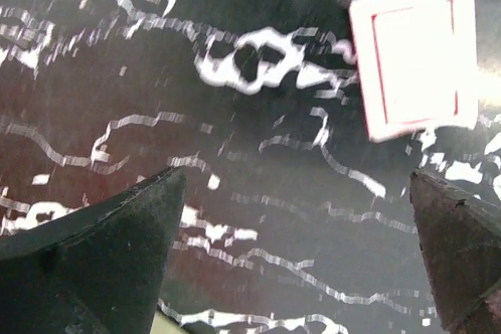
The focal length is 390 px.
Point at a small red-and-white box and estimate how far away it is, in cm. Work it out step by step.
Pixel: (413, 31)
Endpoints: (359, 68), (475, 50)
Apparent size = √((475 - 359)² + (68 - 50)²) = 117 px
Actual size ≈ 4.2 cm
Depth = focal length × actual size / apparent size = 390 × 4.2 / 117 = 14.0 cm
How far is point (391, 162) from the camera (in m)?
0.166
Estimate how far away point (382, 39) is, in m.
0.143
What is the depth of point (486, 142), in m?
0.156
